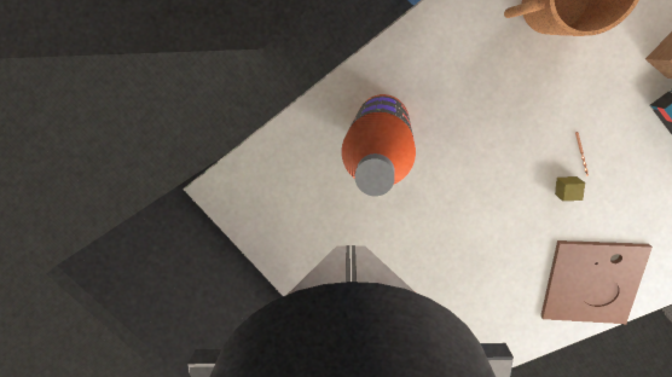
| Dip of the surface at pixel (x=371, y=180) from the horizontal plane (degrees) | 0 |
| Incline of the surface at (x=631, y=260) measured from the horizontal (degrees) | 0 |
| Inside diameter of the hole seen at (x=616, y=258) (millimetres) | 16 |
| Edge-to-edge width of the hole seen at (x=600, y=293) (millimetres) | 50 |
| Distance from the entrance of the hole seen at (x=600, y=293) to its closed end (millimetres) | 3 |
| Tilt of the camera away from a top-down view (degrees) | 24 |
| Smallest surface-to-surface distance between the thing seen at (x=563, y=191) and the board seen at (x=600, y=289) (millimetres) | 72 |
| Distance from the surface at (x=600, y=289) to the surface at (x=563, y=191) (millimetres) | 184 |
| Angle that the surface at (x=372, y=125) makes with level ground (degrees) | 63 |
